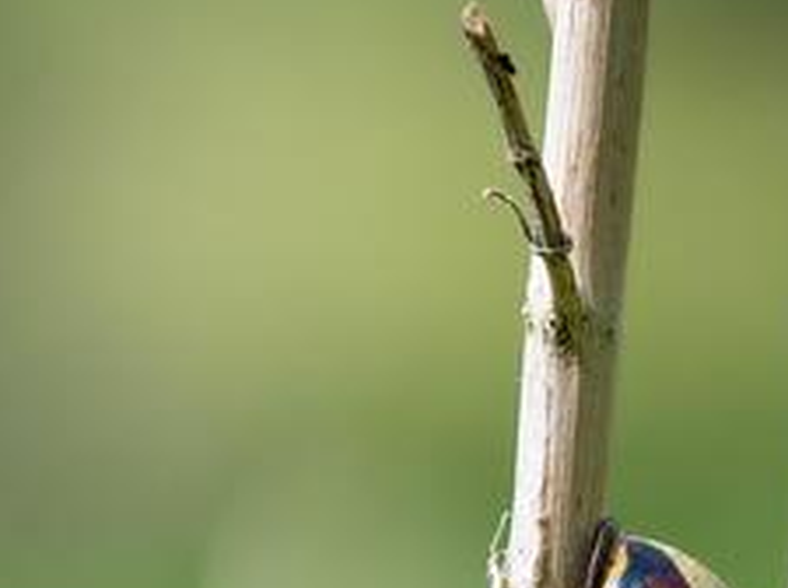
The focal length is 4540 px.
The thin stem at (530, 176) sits 9.7 inches from the camera.
